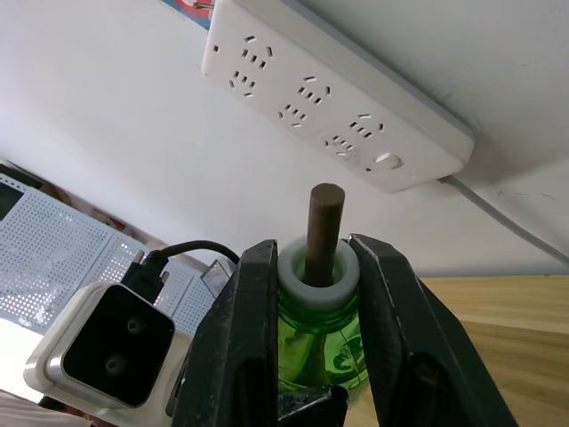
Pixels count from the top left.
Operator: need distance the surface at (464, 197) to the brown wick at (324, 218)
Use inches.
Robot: I'd say 10.2 in.
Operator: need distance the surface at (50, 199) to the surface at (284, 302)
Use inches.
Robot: I'd say 53.1 in.
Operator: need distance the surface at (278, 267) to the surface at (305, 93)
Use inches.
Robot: I'd say 6.8 in.
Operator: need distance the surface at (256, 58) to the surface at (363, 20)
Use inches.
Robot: I'd say 2.7 in.
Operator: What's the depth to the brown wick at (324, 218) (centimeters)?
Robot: About 7.5 cm from the camera.
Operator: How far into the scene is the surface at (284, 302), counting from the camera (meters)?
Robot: Roughly 0.086 m from the viewpoint.
